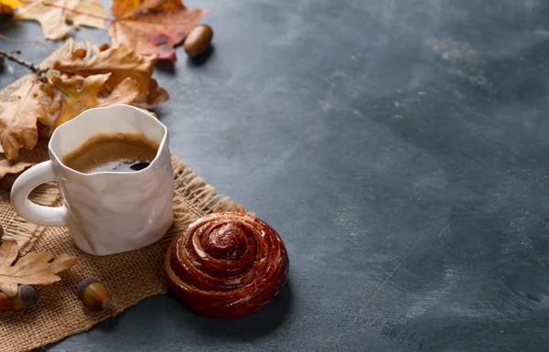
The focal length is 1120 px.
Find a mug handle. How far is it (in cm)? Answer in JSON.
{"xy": [31, 207], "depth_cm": 80.0}
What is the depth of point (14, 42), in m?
1.018
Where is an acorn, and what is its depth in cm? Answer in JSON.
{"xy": [93, 294], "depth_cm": 78.3}
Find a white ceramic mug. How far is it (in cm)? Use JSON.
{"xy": [104, 193], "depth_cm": 76.8}
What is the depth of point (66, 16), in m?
1.047
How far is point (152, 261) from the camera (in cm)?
82.4
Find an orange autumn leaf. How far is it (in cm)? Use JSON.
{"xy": [120, 72], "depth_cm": 94.3}
